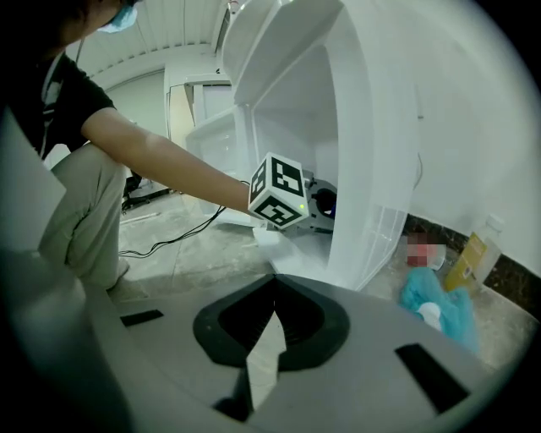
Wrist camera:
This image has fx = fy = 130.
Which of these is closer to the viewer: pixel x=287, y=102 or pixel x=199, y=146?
Checking pixel x=287, y=102 against pixel x=199, y=146, the one with less depth is pixel x=287, y=102.
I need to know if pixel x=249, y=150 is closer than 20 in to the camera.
yes
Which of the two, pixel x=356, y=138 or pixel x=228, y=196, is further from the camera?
Between pixel x=356, y=138 and pixel x=228, y=196, the one lying at greater depth is pixel x=228, y=196.
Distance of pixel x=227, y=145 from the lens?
The range from the camera to pixel x=227, y=145 is 14.0 in.
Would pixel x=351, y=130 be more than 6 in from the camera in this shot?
no
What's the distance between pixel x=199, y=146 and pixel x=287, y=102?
The distance of pixel x=199, y=146 from pixel x=287, y=102 is about 13.8 in.
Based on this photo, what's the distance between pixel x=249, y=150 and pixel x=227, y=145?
Taking depth into account, pixel x=249, y=150 and pixel x=227, y=145 are 4.4 in apart.
